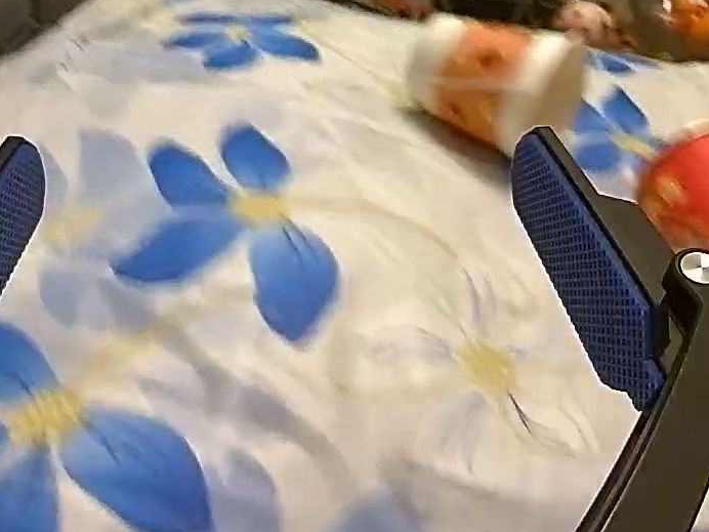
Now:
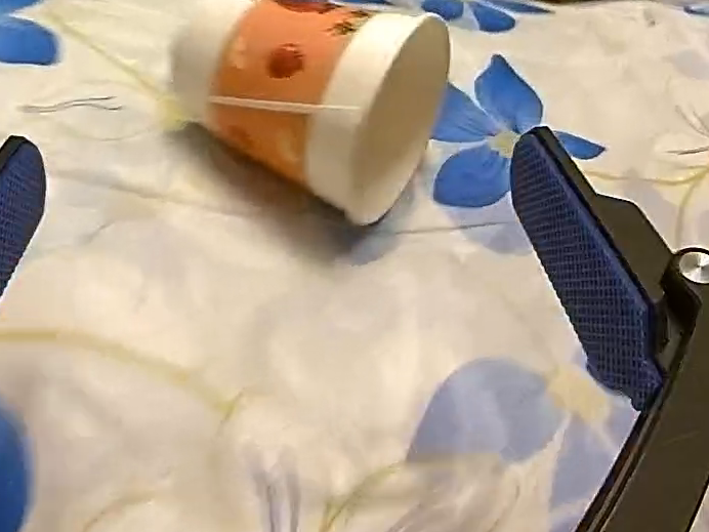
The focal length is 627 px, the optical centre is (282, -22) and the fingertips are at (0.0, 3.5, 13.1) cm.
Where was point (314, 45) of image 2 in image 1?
[509, 50]
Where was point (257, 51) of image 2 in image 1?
[472, 52]
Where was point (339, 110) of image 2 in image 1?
[525, 92]
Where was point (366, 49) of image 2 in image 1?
[542, 55]
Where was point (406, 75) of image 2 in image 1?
[562, 80]
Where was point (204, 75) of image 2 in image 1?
[434, 68]
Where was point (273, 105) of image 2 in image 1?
[481, 86]
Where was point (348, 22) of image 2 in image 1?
[531, 36]
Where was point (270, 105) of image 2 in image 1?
[480, 86]
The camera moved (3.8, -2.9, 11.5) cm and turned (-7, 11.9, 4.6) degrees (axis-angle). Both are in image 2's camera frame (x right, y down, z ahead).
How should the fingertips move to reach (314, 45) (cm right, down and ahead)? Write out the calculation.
In image 1: (509, 50)
Lens distortion: small
Corrected for the turn = (509, 50) rotated by (7, -11.9, -4.6) degrees = (371, -41)
Parallax in y = -41 − 45 = -86 px
Pixels from centre = -41 − (-22) = -19 px
Depth = (focal length × move down − pixels from centre × move ahead) / parallax = (627 × (-2.9) − (-19) × 11.5) / (-86) = (-1818.3 − (-218.5)) / (-86) = -1599.8 / (-86) = 18.6 cm
Right of the camera = (x − centre x) × depth / focal length = (314 − 282) × 18.6 / 627 = 0.9 cm
Down from the camera = (y − centre y) × depth / focal length = (45 − (-22)) × 18.6 / 627 = 2.0 cm
Offset = (right, down, depth) − fingertips = (0.9, 2.0, 18.6) − (0.0, 3.5, 13.1) = (0.9, -1.5, 5.5) cm
Is that point where the fingertips would close? no
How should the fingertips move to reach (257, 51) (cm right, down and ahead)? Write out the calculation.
In image 1: (472, 52)
Lens distortion: small
Corrected for the turn = (472, 52) rotated by (7, -11.9, -4.6) degrees = (338, -36)
Parallax in y = -36 − 51 = -87 px
Pixels from centre = -36 − (-22) = -14 px
Depth = (focal length × move down − pixels from centre × move ahead) / parallax = (627 × (-2.9) − (-14) × 11.5) / (-87) = (-1818.3 − (-161)) / (-87) = -1657.3 / (-87) = 19.0 cm
Right of the camera = (x − centre x) × depth / focal length = (257 − 282) × 19.0 / 627 = -0.8 cm
Down from the camera = (y − centre y) × depth / focal length = (51 − (-22)) × 19.0 / 627 = 2.2 cm
Offset = (right, down, depth) − fingertips = (-0.8, 2.2, 19.0) − (0.0, 3.5, 13.1) = (-0.8, -1.3, 5.9) cm
Is that point where the fingertips would close? no
